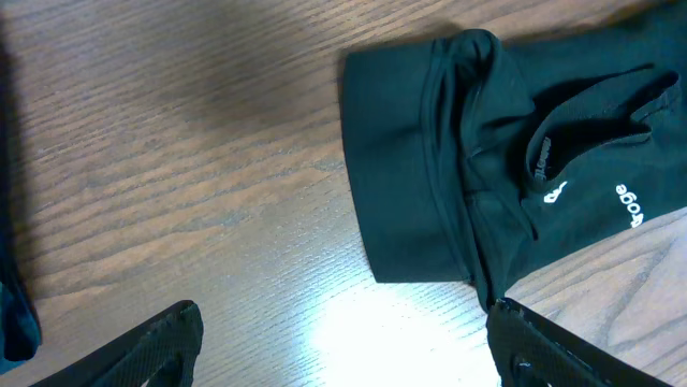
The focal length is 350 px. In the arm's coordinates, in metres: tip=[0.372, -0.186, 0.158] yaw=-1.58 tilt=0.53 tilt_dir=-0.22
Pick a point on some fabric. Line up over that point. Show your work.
Fabric: at (516, 143)
Spot straight below the gripper: (318, 252)
Gap right in the image ≈ 0.142 m
Gap up in the image ≈ 0.080 m
Image right, in the arm's axes = (cos(yaw), sin(yaw)) = (cos(-1.58), sin(-1.58)) = (-0.009, -1.000)
Image up, in the arm's axes = (-sin(yaw), cos(yaw)) = (1.000, -0.009)
Move = gap right × image right + gap up × image up = 0.142 × (-0.009, -1.000) + 0.080 × (1.000, -0.009) = (0.079, -0.143) m
Target = tip + move = (0.372, -0.186) + (0.079, -0.143) = (0.451, -0.329) m
Distance to move = √(0.079² + (-0.143)²) = 0.163 m
Lined up before the move (within 0.02 m)? 0.163 ≥ 0.02, so no
